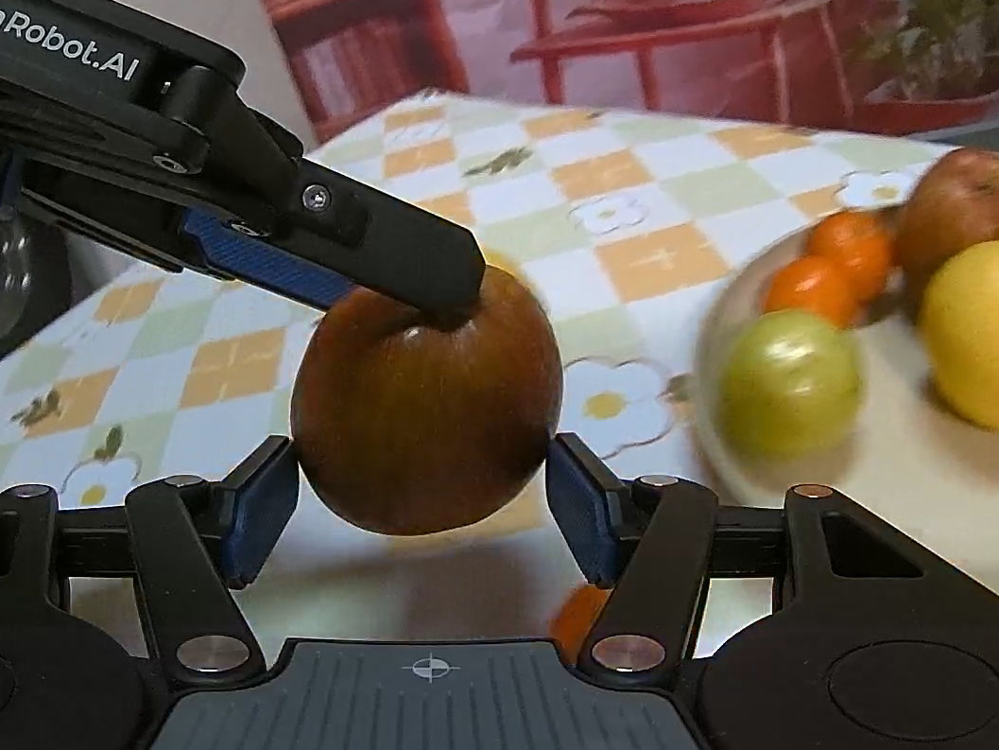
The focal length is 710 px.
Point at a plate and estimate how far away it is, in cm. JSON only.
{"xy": [972, 493], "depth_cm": 15.8}
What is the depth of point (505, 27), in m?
0.825
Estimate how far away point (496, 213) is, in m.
0.409
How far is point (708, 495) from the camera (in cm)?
9.0
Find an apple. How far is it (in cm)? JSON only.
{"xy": [793, 377], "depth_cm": 18.0}
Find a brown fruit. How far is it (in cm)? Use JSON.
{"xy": [420, 420], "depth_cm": 12.4}
